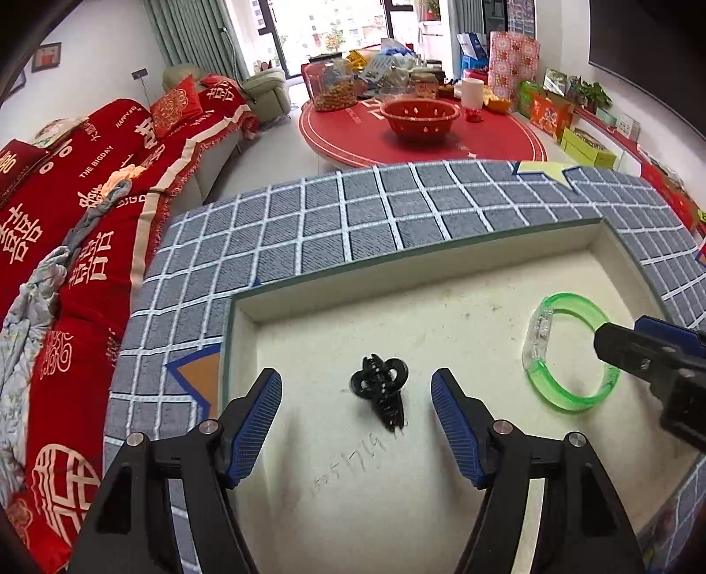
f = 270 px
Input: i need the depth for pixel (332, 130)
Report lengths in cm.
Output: 63.8 cm
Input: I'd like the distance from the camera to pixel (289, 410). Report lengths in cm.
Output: 14.4 cm
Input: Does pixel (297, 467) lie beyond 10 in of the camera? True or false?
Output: false
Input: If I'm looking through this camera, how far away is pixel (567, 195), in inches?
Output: 8.4 in
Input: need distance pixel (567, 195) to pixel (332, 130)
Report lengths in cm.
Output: 62.7 cm
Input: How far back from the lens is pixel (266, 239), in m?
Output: 0.234 m
